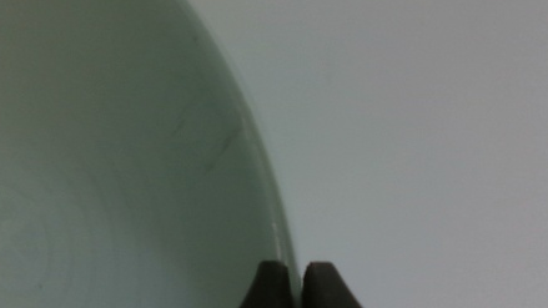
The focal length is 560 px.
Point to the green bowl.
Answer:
(30, 178)

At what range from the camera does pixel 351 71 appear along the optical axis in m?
0.191

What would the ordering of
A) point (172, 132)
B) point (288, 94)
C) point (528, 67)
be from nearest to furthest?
1. point (172, 132)
2. point (528, 67)
3. point (288, 94)

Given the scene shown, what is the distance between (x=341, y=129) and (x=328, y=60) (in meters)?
0.024

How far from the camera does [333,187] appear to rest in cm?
20.0

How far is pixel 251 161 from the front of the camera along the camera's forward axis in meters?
0.153

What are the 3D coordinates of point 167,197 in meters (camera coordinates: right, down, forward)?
(-0.028, 0.011, 0.147)

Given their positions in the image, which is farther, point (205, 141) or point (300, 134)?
point (300, 134)

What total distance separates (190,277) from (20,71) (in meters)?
0.070

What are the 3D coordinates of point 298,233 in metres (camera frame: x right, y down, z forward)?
(0.009, 0.029, 0.206)

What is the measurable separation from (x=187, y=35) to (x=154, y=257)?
71 mm

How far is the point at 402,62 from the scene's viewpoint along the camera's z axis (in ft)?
0.610

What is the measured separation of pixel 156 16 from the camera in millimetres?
144

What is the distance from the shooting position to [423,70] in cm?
18.4

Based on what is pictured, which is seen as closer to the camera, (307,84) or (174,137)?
(174,137)

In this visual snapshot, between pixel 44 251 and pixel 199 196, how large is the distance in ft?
0.152

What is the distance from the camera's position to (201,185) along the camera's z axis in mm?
146

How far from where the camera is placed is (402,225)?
196 mm
